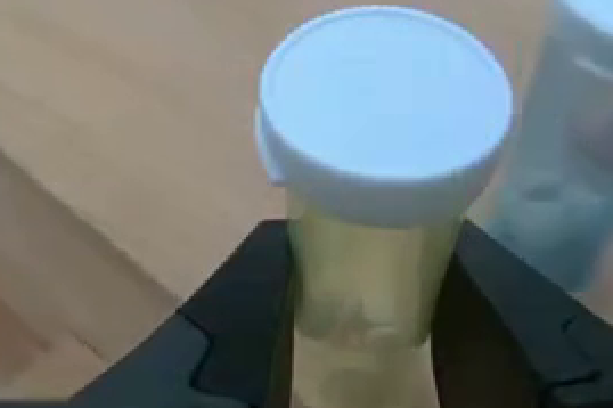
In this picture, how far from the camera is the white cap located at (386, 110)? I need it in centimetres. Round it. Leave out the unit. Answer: 8
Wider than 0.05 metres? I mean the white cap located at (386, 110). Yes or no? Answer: No
